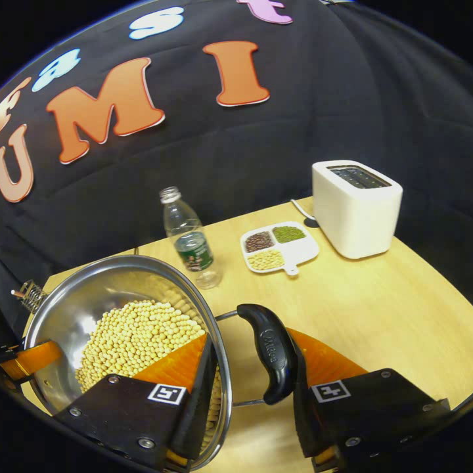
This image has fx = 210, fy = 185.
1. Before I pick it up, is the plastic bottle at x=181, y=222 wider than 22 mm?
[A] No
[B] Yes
[B]
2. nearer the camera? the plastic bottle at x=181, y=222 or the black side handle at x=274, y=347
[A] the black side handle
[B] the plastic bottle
[A]
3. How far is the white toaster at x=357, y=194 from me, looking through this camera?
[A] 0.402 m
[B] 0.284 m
[B]
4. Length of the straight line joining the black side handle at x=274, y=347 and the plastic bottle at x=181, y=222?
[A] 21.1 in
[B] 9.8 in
[B]
